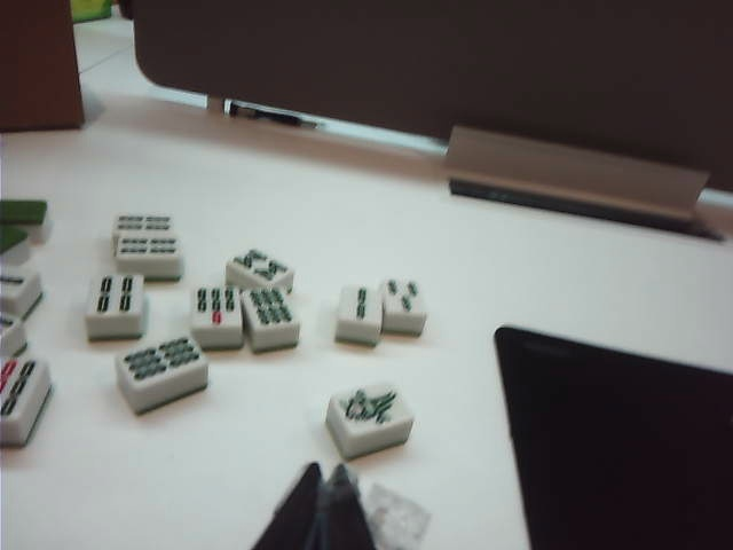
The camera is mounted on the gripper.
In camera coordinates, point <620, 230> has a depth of 649 mm.
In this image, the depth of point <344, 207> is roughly 562 mm.
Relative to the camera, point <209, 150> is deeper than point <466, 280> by 127 mm.
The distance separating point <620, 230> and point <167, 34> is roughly 620 mm.
